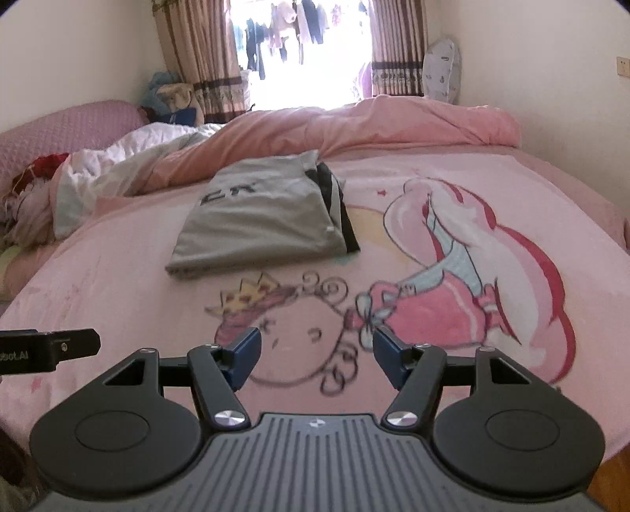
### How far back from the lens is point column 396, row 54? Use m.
2.074 metres, roughly.

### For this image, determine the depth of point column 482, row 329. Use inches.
Estimated at 10.9 inches.

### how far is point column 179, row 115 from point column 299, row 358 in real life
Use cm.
They're about 246.5 centimetres apart.

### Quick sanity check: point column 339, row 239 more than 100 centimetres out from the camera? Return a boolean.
false

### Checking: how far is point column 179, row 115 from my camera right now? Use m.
2.034 metres.

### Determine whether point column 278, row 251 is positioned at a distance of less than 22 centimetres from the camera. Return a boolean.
false

